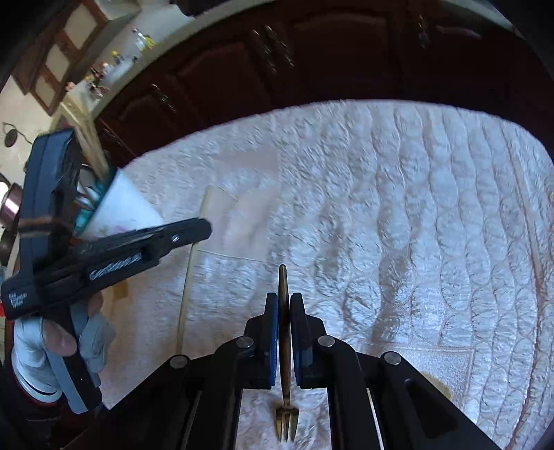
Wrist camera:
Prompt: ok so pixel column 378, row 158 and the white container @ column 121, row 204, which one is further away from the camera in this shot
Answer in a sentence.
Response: In this photo, of pixel column 378, row 158 and the white container @ column 121, row 204, the more distant one is the white container @ column 121, row 204.

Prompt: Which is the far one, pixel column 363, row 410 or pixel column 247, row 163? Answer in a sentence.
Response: Comparing pixel column 247, row 163 and pixel column 363, row 410, the more distant object is pixel column 247, row 163.

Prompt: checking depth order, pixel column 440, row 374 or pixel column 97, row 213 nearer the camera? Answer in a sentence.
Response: Of pixel column 440, row 374 and pixel column 97, row 213, the shallower in depth is pixel column 440, row 374.

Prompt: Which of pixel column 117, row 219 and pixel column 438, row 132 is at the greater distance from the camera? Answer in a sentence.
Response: Between pixel column 438, row 132 and pixel column 117, row 219, the one that lies farther from the camera is pixel column 117, row 219.

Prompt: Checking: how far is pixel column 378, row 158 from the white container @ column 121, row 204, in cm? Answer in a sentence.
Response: A string stretched from pixel column 378, row 158 to the white container @ column 121, row 204 would measure 29.8 centimetres.

